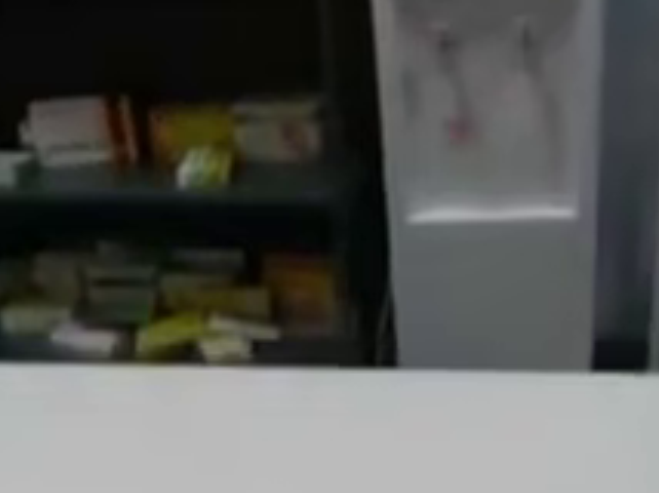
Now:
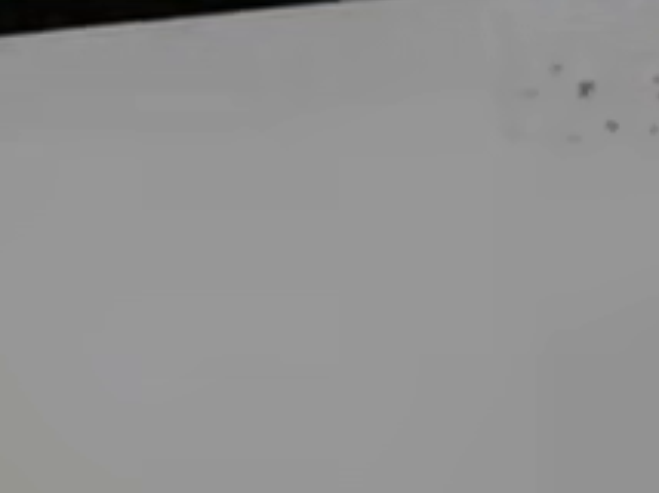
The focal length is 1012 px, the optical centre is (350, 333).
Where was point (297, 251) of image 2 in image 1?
out of view
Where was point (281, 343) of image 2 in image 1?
out of view
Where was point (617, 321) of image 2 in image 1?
out of view
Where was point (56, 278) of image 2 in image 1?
out of view
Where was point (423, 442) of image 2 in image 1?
out of view
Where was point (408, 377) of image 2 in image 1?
out of view
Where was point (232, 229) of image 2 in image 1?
out of view
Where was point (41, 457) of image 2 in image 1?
out of view
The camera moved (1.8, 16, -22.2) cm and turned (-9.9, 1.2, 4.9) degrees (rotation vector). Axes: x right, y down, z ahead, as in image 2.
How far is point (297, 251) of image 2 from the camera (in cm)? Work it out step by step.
In image 1: out of view, so can't triangulate
Estimated depth ≈ 46.4 cm
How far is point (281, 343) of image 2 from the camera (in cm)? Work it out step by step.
In image 1: out of view, so can't triangulate
Estimated depth ≈ 41.6 cm
